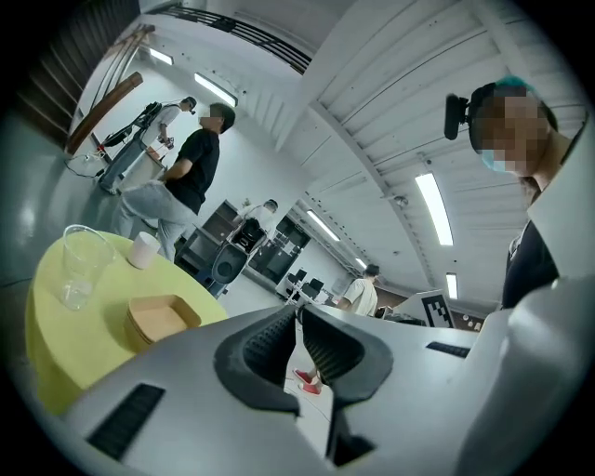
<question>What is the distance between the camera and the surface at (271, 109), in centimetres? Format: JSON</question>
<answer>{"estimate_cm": 185.9}</answer>
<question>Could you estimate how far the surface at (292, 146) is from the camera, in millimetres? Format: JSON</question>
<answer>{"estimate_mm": 2378}</answer>
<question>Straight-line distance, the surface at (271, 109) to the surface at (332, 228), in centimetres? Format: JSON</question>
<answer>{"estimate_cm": 304.8}</answer>
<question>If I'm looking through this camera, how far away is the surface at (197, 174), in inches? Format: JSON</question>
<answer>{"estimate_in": 27.3}</answer>
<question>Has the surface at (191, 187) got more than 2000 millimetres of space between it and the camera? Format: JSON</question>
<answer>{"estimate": false}</answer>
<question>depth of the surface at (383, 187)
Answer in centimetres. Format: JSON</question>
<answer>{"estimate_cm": 177.8}</answer>
